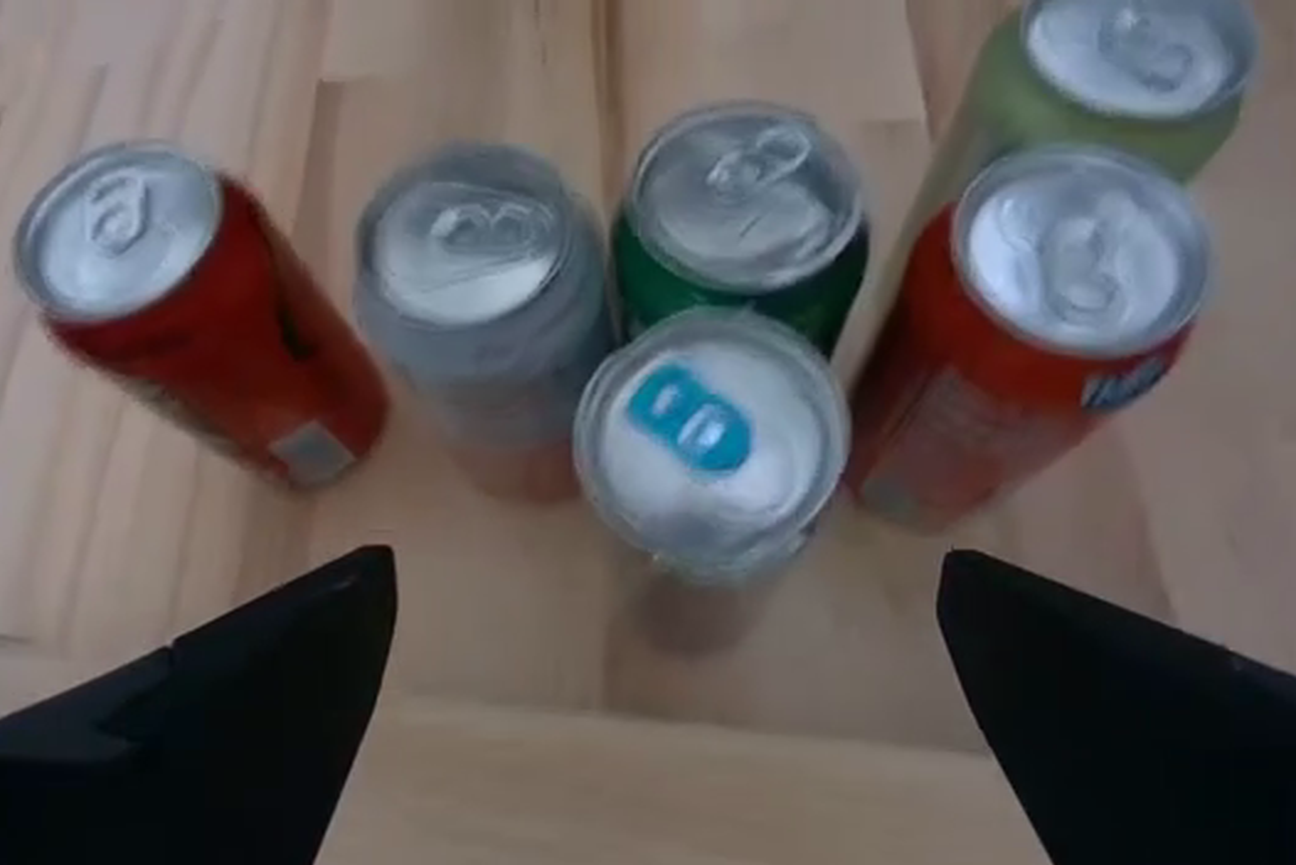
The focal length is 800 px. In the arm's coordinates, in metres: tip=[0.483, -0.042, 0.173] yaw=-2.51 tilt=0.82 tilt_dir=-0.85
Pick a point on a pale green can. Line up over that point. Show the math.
Pale green can: pixel (1105, 72)
Where the gripper would land: (687, 723)
Offset right in the image ≈ 0.113 m
Offset up in the image ≈ 0.141 m
Image right, in the arm's axes = (cos(yaw), sin(yaw)) = (cos(-2.51), sin(-2.51)) = (-0.807, -0.590)
Image up, in the arm's axes = (-sin(yaw), cos(yaw)) = (0.590, -0.807)
Move = offset right · image right + offset up · image up = 0.113 · (-0.807, -0.590) + 0.141 · (0.590, -0.807) = (-0.008, -0.180) m
New position = tip + move = (0.483, -0.042) + (-0.008, -0.180) = (0.475, -0.222) m
Length of the move = √((-0.008)² + (-0.180)²) = 0.180 m
Lined up to begin with (within 0.02 m)? 0.180 ≥ 0.02, so no
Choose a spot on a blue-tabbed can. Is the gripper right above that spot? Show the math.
Blue-tabbed can: pixel (708, 444)
Where the gripper would land: (687, 723)
Offset right in the image ≈ 0.008 m
Offset up in the image ≈ 0.039 m
Image right, in the arm's axes = (cos(yaw), sin(yaw)) = (cos(-2.51), sin(-2.51)) = (-0.807, -0.590)
Image up, in the arm's axes = (-sin(yaw), cos(yaw)) = (0.590, -0.807)
Move = offset right · image right + offset up · image up = 0.008 · (-0.807, -0.590) + 0.039 · (0.590, -0.807) = (0.017, -0.036) m
New position = tip + move = (0.483, -0.042) + (0.017, -0.036) = (0.500, -0.078) m
Length of the move = √(0.017² + (-0.036)²) = 0.040 m
Lined up (within 0.02 m)? 0.040 ≥ 0.02, so no
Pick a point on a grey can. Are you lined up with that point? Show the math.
Grey can: pixel (481, 272)
Where the gripper would land: (687, 723)
Offset right in the image ≈ -0.044 m
Offset up in the image ≈ 0.093 m
Image right, in the arm's axes = (cos(yaw), sin(yaw)) = (cos(-2.51), sin(-2.51)) = (-0.807, -0.590)
Image up, in the arm's axes = (-sin(yaw), cos(yaw)) = (0.590, -0.807)
Move = offset right · image right + offset up · image up = -0.044 · (-0.807, -0.590) + 0.093 · (0.590, -0.807) = (0.090, -0.049) m
New position = tip + move = (0.483, -0.042) + (0.090, -0.049) = (0.573, -0.091) m
Length of the move = √(0.090² + (-0.049)²) = 0.102 m
Lined up (within 0.02 m)? 0.102 ≥ 0.02, so no
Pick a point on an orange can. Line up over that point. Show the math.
Orange can: pixel (1033, 311)
Where the gripper would land: (687, 723)
Offset right in the image ≈ 0.080 m
Offset up in the image ≈ 0.072 m
Image right, in the arm's axes = (cos(yaw), sin(yaw)) = (cos(-2.51), sin(-2.51)) = (-0.807, -0.590)
Image up, in the arm's axes = (-sin(yaw), cos(yaw)) = (0.590, -0.807)
Move = offset right · image right + offset up · image up = 0.080 · (-0.807, -0.590) + 0.072 · (0.590, -0.807) = (-0.022, -0.105) m
New position = tip + move = (0.483, -0.042) + (-0.022, -0.105) = (0.461, -0.147) m
Length of the move = √((-0.022)² + (-0.105)²) = 0.107 m
Lined up to begin with (within 0.02 m)? 0.107 ≥ 0.02, so no
